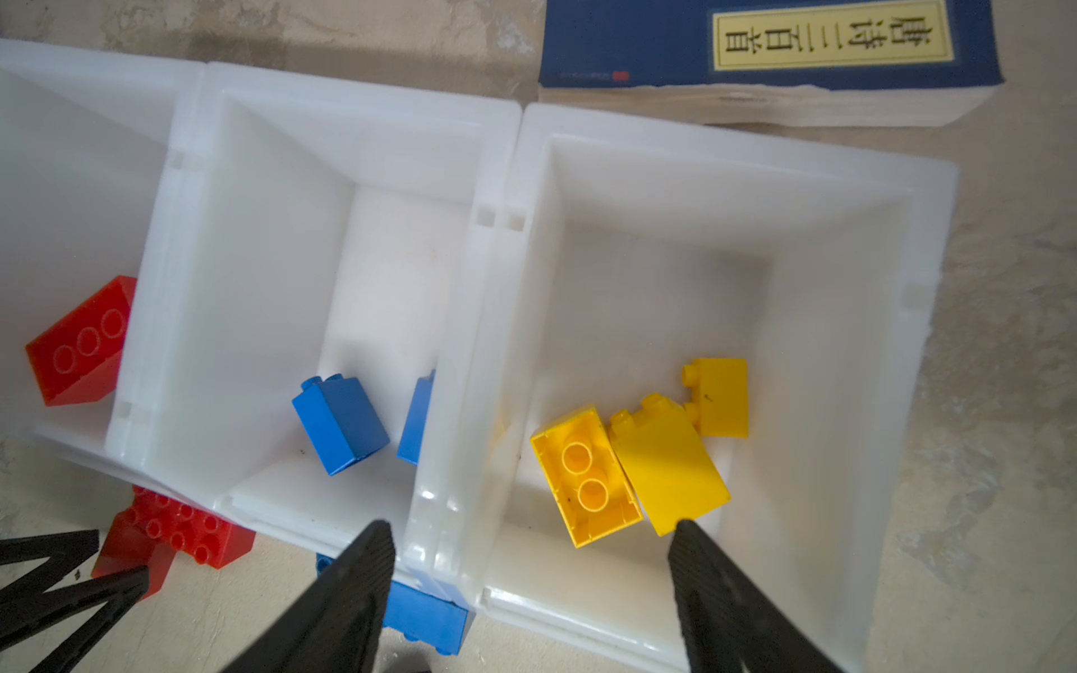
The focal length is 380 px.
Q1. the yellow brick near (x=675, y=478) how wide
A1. 3.2 cm.

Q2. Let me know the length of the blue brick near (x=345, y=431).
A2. 4.4 cm.

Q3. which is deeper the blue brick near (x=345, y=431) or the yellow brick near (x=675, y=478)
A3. The blue brick.

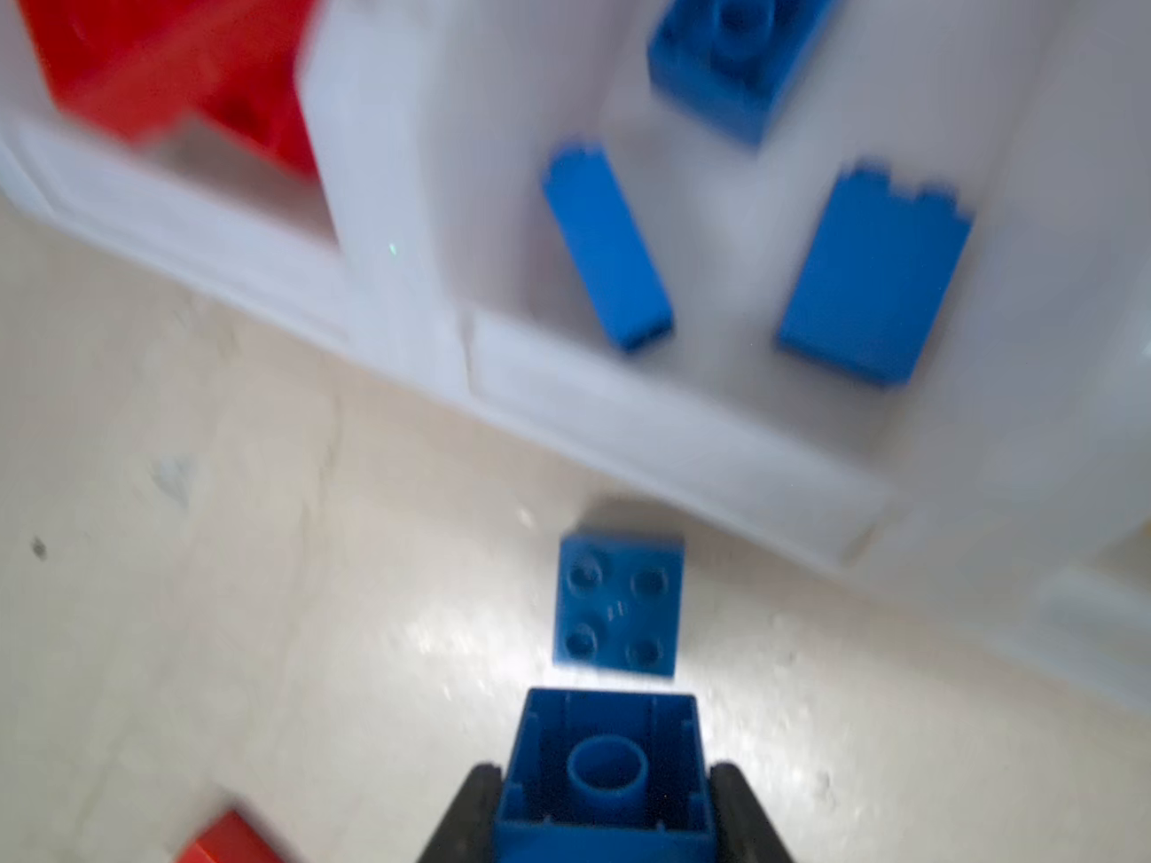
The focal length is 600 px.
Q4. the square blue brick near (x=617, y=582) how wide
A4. 3.1 cm.

